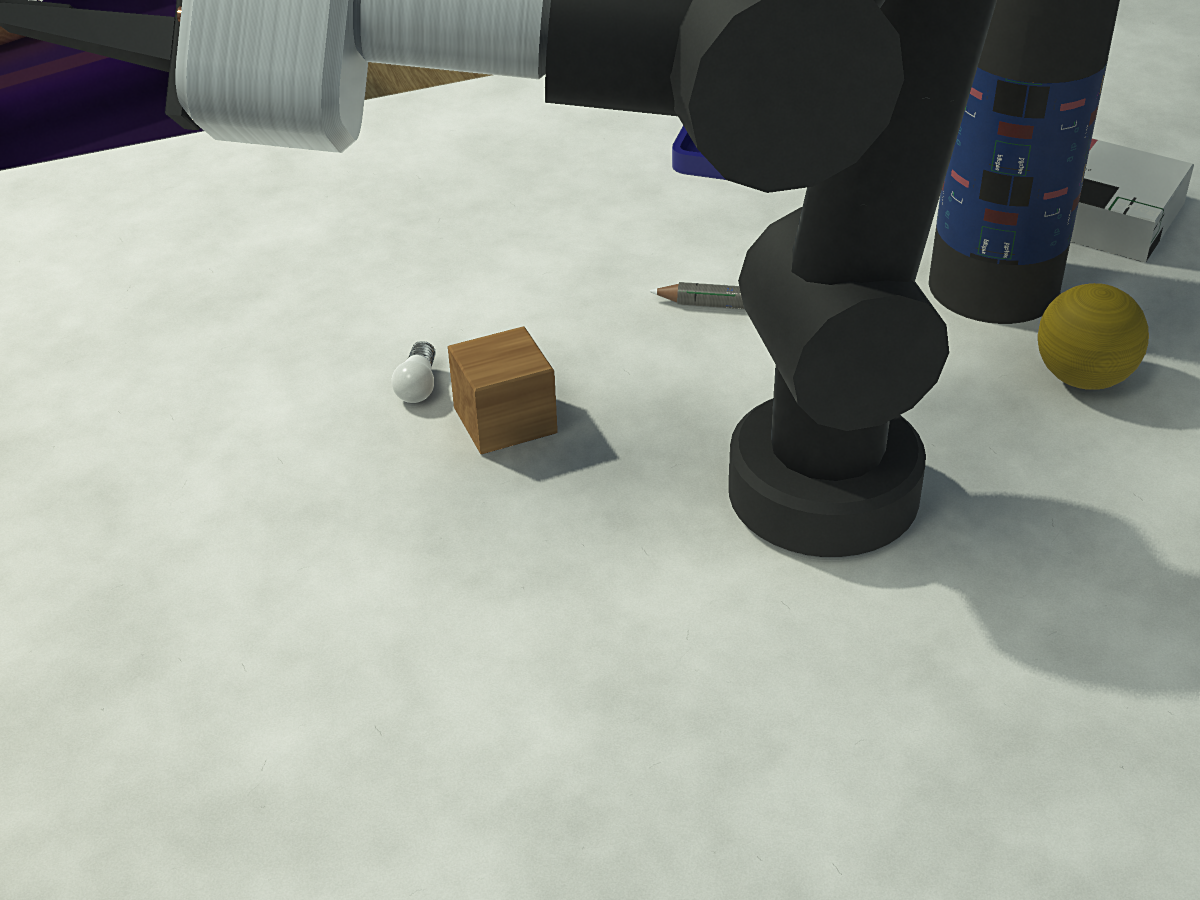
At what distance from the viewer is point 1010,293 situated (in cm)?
87.1

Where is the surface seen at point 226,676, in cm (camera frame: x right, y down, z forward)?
(-16.7, 10.1, 68.9)

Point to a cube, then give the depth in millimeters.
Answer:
(503,389), 783 millimeters

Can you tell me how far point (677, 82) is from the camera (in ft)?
1.625

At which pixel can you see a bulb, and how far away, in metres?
(415,374), 0.824 metres

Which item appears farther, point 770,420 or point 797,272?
point 770,420

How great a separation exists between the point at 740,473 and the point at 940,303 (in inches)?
9.01

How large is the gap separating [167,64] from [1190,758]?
0.485 meters

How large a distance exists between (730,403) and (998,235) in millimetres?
176

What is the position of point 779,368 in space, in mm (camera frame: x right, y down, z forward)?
(81, -37, 693)

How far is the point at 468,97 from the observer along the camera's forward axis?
3.651 feet

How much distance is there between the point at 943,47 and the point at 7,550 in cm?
49.6

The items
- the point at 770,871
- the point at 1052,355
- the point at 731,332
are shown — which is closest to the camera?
the point at 770,871

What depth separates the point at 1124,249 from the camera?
931 millimetres

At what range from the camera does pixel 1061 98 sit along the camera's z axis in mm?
794

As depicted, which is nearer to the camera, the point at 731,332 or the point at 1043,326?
the point at 1043,326

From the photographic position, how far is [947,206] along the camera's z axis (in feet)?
2.841

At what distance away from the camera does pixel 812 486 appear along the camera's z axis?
0.727 meters

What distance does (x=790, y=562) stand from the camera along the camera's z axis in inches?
29.04
